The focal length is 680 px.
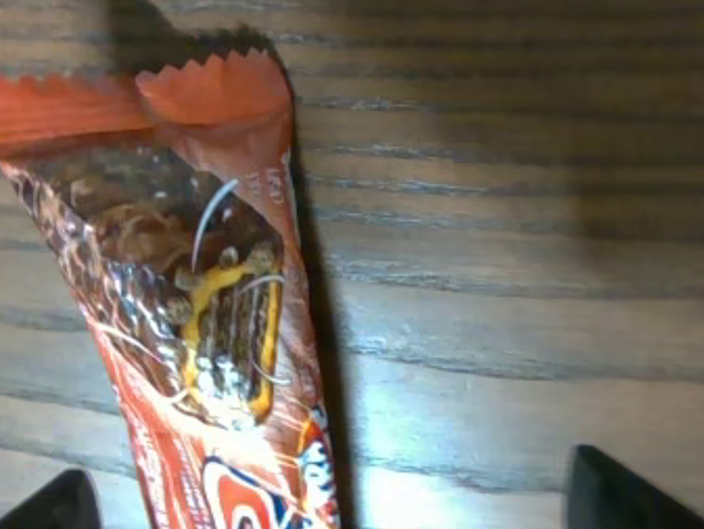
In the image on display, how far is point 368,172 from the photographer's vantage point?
12.7cm

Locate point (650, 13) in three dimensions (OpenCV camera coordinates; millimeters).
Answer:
(50, -42, 115)

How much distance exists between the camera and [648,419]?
135 mm

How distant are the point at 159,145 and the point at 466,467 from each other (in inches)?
3.48

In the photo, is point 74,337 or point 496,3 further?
point 74,337

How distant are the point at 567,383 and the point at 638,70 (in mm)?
59

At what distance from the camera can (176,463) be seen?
127 mm

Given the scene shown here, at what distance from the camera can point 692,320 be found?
5.06 inches

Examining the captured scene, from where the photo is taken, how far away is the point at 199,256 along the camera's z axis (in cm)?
11.1

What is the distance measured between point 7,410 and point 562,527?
12.4 centimetres

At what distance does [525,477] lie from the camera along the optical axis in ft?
0.461

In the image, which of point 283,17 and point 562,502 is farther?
point 562,502

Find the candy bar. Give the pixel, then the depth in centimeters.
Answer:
[199,314], 11.2 centimeters

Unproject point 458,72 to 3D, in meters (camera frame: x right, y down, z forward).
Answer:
(0.019, -0.034, 0.121)

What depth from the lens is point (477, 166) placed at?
12.5 centimetres

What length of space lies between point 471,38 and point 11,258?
0.102m

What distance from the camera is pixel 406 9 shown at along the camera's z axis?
4.67 inches
